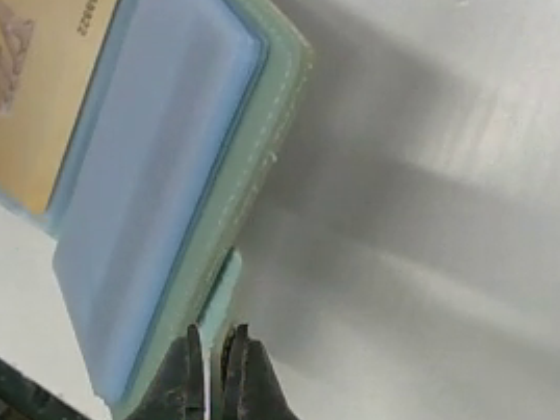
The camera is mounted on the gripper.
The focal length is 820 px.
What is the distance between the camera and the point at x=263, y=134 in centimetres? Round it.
Roughly 14 centimetres.

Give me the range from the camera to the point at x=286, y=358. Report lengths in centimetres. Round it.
Roughly 21 centimetres.

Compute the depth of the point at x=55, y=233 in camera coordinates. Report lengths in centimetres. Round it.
Roughly 23 centimetres.

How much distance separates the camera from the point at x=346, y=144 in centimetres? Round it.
Roughly 19 centimetres.

